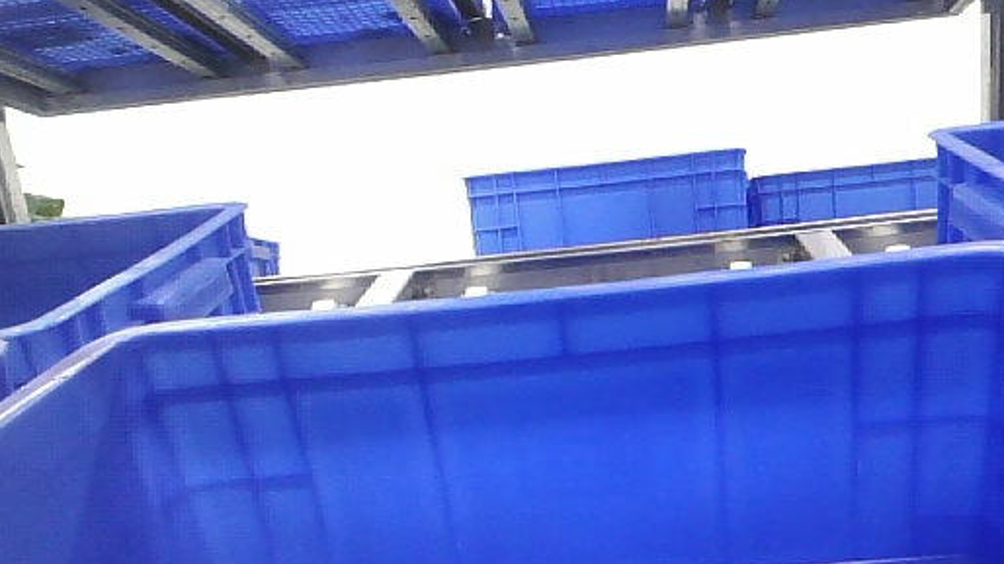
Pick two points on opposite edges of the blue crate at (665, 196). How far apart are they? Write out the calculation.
Real size ≈ 42.9 cm
Opposite edges: (471, 216), (745, 188)
Size in the image = √((745 - 471)² + (216 - 188)²) = 275 px
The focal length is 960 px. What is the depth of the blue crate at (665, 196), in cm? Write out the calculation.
Depth = focal length × real size / size in the image = 960 × 42.9 / 275 = 149.8 cm
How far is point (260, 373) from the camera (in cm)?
45.8
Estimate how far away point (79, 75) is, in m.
2.00
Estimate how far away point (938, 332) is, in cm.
44.6
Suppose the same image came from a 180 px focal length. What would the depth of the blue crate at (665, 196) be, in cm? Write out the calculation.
Depth = focal length × real size / size in the image = 180 × 42.9 / 275 = 28.1 cm
